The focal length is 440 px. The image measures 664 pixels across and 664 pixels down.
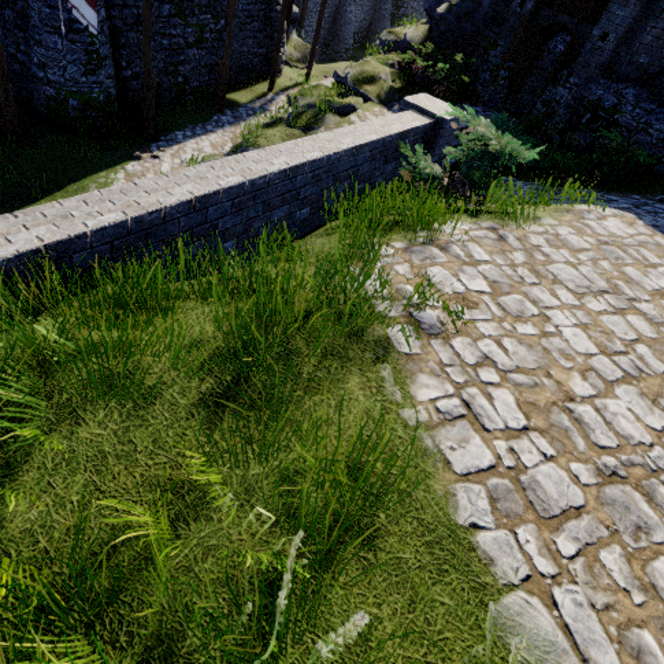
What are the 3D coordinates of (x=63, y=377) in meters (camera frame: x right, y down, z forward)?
(-1.49, 0.25, 2.31)

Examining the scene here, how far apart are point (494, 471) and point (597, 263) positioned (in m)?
3.76

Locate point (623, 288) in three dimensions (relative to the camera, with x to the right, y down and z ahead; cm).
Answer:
(321, -49, 516)

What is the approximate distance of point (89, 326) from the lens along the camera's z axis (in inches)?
113

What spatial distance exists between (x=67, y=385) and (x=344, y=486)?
1.66 meters

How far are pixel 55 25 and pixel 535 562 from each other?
637 inches

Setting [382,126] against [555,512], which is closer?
[555,512]

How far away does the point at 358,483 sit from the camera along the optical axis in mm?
2334

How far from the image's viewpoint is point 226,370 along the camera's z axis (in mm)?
2815

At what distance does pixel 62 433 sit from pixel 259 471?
1.07m

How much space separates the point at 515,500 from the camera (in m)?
2.74

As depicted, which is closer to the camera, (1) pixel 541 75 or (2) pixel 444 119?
(2) pixel 444 119

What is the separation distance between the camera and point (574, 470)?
9.96 feet

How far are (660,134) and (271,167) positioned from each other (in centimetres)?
1112

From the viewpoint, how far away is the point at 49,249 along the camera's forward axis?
3.25 meters

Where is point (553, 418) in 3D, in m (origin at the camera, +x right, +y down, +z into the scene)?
(1.59, 0.63, 3.33)

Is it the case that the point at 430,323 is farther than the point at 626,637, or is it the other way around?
the point at 430,323

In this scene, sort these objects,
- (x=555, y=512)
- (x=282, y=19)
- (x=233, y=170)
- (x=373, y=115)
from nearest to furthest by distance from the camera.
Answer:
(x=555, y=512)
(x=233, y=170)
(x=373, y=115)
(x=282, y=19)

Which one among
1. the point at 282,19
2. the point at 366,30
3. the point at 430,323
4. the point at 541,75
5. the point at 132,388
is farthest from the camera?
the point at 366,30

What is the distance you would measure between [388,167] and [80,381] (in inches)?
261

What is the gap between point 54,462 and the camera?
2115 mm

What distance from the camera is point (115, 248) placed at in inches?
149

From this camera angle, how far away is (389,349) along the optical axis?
11.0 ft
